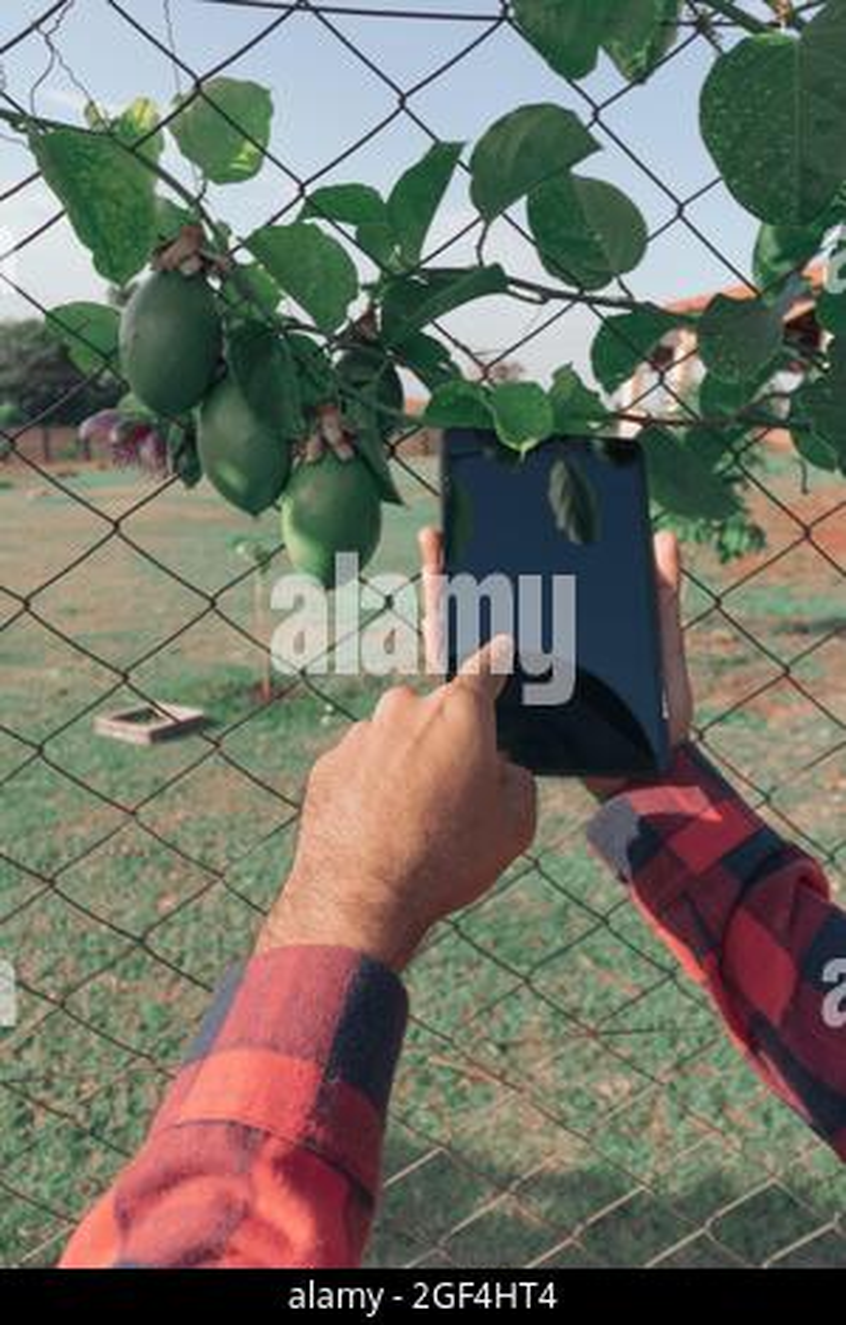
At its longest, the green passion fruit at (170, 342) measures roughly 73 mm.
The green passion fruit at (170, 342) is approximately 50 mm in width.
